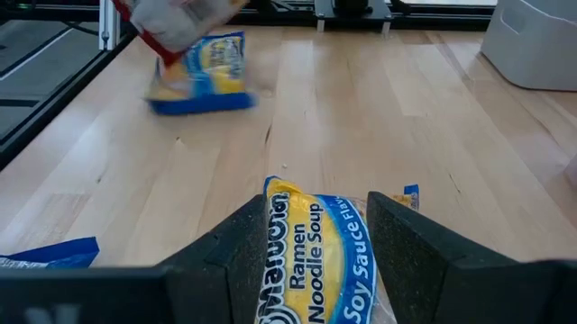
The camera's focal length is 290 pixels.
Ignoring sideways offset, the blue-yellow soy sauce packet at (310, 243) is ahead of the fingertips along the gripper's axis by 1.8 inches.
